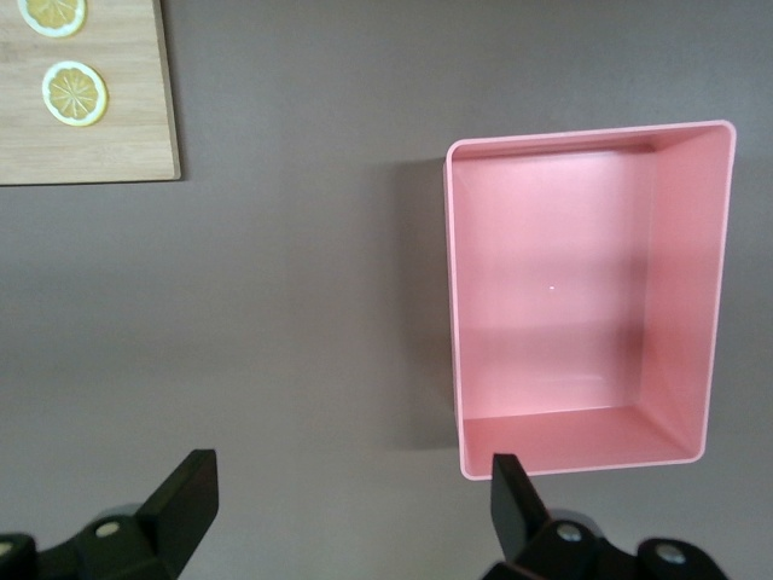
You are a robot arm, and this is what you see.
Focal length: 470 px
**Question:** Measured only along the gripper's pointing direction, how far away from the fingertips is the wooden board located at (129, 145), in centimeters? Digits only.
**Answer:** 31.9

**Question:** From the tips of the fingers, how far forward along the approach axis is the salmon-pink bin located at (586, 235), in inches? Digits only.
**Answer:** 13.6

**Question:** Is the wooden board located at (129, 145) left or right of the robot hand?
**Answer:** left

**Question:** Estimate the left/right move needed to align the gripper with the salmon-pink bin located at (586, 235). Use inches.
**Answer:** right: 8.9

